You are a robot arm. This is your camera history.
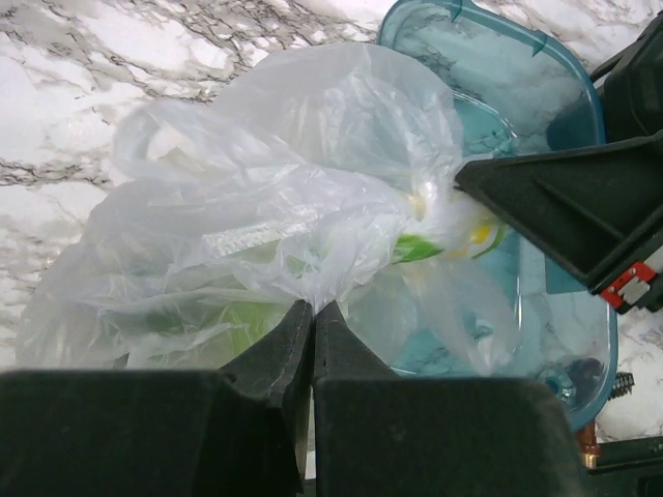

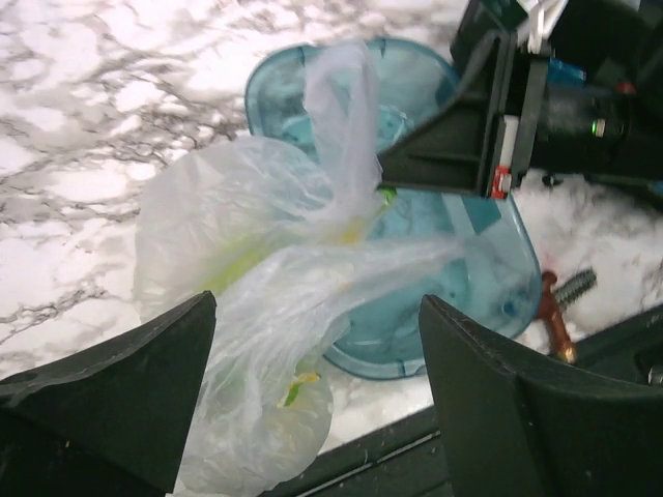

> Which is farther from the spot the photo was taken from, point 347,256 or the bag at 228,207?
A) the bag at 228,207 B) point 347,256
A)
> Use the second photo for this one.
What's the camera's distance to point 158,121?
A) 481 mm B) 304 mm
A)
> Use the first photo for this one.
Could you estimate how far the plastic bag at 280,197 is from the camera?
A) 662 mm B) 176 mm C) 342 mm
B)
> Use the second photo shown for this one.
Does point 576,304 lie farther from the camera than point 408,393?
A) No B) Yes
B)
